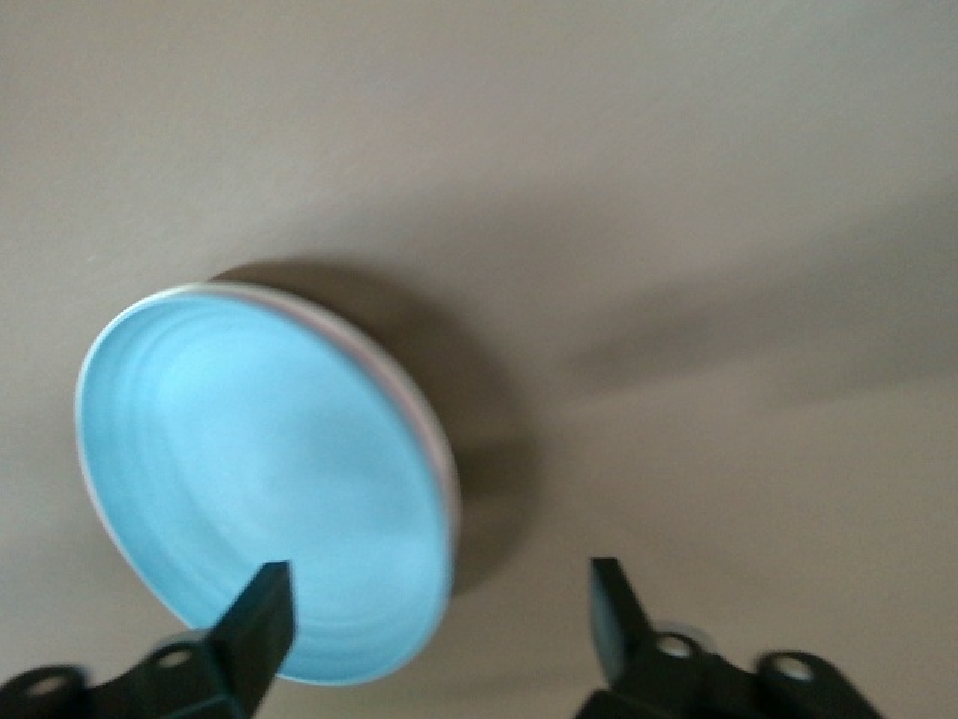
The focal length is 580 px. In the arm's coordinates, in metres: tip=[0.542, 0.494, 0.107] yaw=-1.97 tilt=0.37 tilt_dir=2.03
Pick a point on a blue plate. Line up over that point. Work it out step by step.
Blue plate: pixel (250, 433)
Spot straight below the gripper: (515, 404)
Gap right in the picture ≈ -0.124 m
Gap up in the picture ≈ -0.019 m
Picture right, in the arm's axes = (cos(yaw), sin(yaw)) = (cos(-1.97), sin(-1.97)) = (-0.389, -0.921)
Picture up, in the arm's axes = (-sin(yaw), cos(yaw)) = (0.921, -0.389)
Move = gap right × picture right + gap up × picture up = -0.124 × (-0.389, -0.921) + (-0.019) × (0.921, -0.389) = (0.031, 0.122) m
Goal = tip + move = (0.542, 0.494) + (0.031, 0.122) = (0.573, 0.616) m
Length of the move = √(0.031² + 0.122²) = 0.126 m
Lined up before the move (within 0.02 m)? 0.126 ≥ 0.02, so no
